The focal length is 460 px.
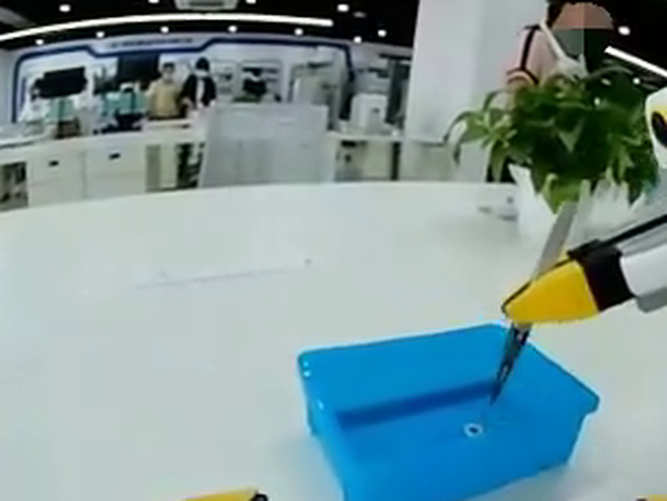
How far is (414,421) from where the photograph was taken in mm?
312

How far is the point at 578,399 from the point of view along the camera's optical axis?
10.30 inches

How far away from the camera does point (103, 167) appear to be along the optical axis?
235.6cm

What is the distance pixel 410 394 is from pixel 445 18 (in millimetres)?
3383

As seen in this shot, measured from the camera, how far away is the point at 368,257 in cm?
66.2

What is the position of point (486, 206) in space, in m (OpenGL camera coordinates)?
(0.350, 0.103, -1.020)

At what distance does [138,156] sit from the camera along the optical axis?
2.407 metres

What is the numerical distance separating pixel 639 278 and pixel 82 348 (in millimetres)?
460

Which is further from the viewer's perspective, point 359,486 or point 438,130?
point 438,130

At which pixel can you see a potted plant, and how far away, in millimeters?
(574, 134), 622 millimeters

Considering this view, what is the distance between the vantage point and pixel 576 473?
250 millimetres

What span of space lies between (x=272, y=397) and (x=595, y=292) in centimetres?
25.1

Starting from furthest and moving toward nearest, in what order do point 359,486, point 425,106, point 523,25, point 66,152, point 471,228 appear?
point 425,106 > point 523,25 > point 66,152 > point 471,228 > point 359,486

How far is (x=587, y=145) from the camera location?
2.115 feet

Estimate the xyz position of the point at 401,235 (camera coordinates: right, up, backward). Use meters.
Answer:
(0.115, 0.026, -0.780)

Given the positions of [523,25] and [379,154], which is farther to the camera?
[379,154]

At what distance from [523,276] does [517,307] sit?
1.347ft

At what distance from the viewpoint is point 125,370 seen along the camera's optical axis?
1.229 feet
